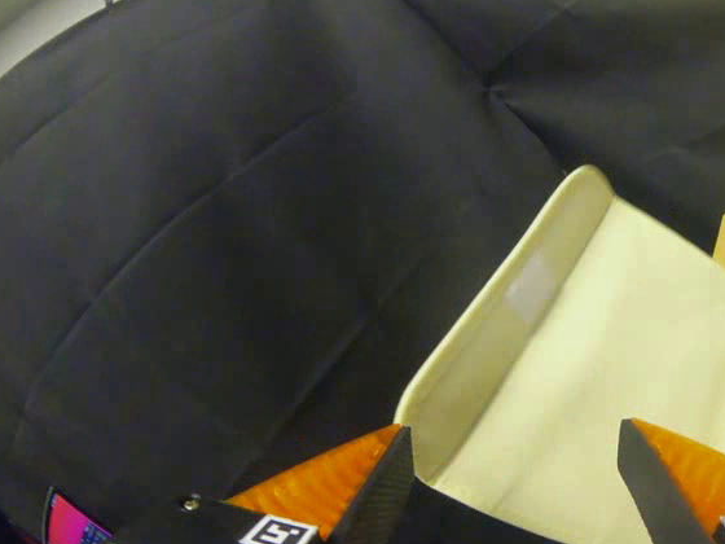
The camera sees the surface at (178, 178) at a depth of 63.0 cm.
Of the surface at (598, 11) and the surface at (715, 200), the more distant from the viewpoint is the surface at (715, 200).
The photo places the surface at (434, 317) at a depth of 73.0 cm.
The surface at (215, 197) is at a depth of 64.8 cm.
